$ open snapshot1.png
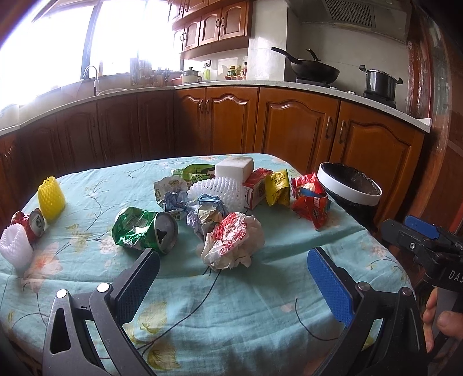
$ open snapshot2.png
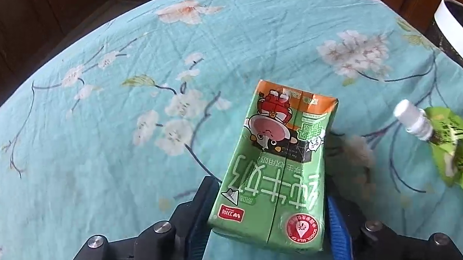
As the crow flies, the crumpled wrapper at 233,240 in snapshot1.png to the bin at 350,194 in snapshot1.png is 32.7 cm.
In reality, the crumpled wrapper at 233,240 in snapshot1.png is 6.2 cm wide.
